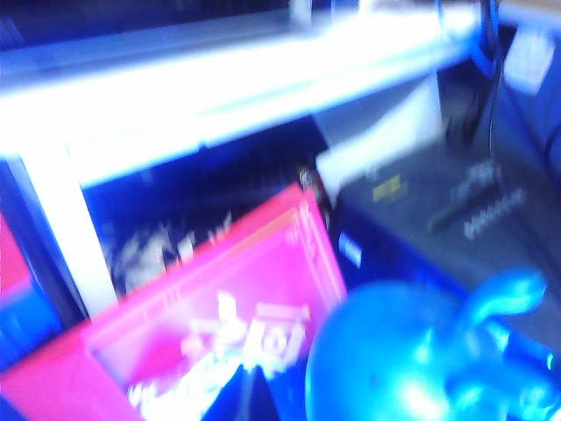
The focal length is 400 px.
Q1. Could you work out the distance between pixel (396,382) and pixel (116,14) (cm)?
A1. 41.1 centimetres

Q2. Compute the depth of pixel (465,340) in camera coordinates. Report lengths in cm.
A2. 32.6 centimetres

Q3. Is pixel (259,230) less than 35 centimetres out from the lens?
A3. No

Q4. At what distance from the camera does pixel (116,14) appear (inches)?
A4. 14.9 inches

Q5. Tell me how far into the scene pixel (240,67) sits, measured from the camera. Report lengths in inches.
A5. 17.2 inches

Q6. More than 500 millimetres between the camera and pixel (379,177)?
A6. Yes

